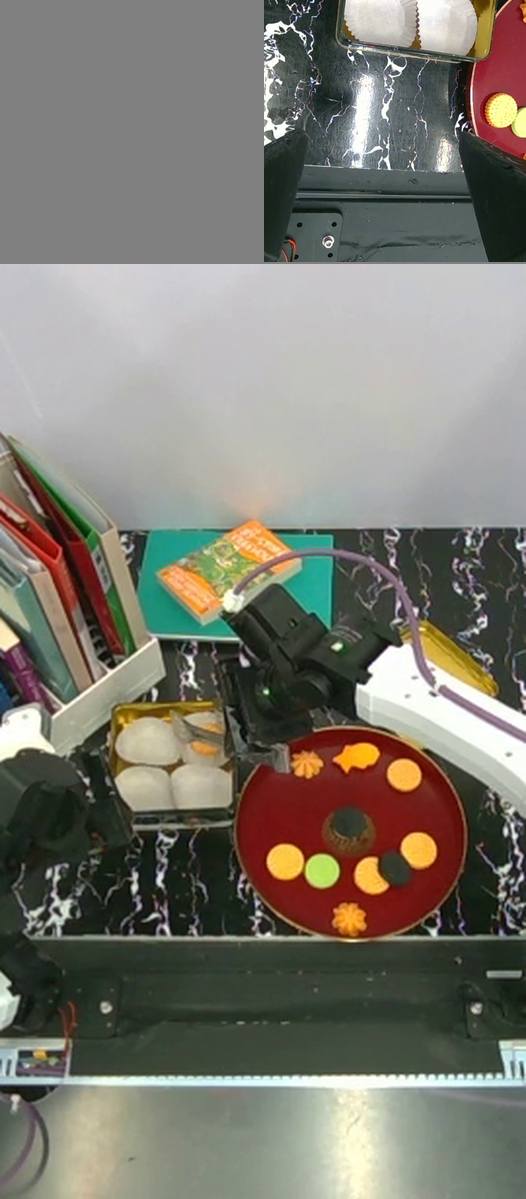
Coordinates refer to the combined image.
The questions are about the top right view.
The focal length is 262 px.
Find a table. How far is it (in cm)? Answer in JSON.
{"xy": [273, 74], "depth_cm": 28.6}
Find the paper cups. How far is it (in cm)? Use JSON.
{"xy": [376, 7], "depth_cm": 30.1}
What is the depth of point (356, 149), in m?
0.32
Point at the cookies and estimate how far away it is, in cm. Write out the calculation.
Pixel: (500, 110)
Opposite edges: (501, 93), (501, 127)
Size in the image = 127 - 93 = 34 px
Real size: about 4.7 cm
Depth = focal length * real size / size in the image = 262 * 4.7 / 34 = 36.2 cm
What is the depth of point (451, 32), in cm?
33.0
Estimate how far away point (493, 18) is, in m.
0.29
